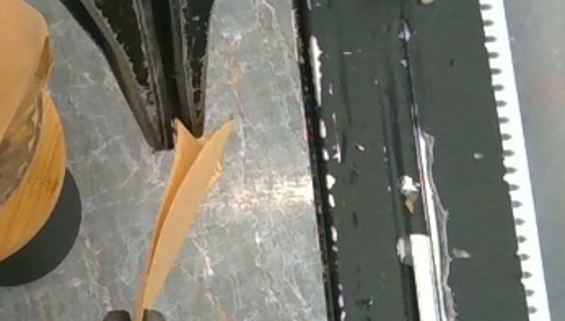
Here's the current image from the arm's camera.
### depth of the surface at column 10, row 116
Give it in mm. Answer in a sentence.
The camera sees the surface at column 10, row 116 at a depth of 204 mm.

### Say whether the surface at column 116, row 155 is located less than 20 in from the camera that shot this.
yes

